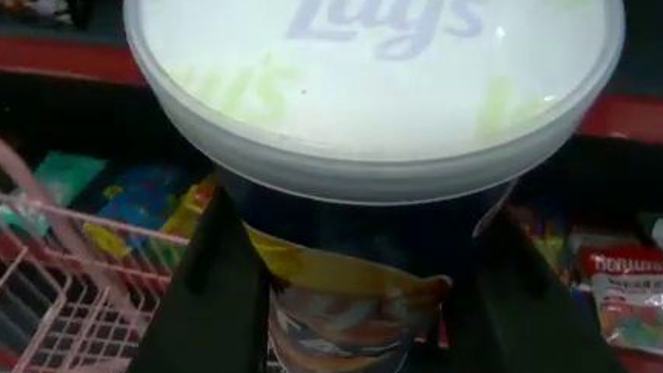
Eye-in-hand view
(1) In terms of distance from the camera, does the surface at (89, 168) exceed the surface at (648, 154)? (Y/N)
Solution: Y.
(2) Check if the surface at (583, 167) is closer to camera than the surface at (68, 107). (Y/N)
Solution: Y.
(3) If you measured straight from the surface at (583, 167) to the surface at (68, 107) with a ruler, what would you get (centimeters)? Reply in plain English.
Solution: approx 102.8 cm
(4) Work out how far the surface at (559, 222) is from the camera's viewpoint. [centimeters] Reply in plain English.
Solution: I'd say 88.3 cm.
(5) Give the depth of the surface at (151, 211) relative to the camera. [centimeters] Reply in plain English.
Solution: It's about 93.9 cm away.
(6) Report the depth value at the surface at (136, 191). [centimeters] Reply in plain English.
Solution: The surface at (136, 191) sits about 96.9 cm away.
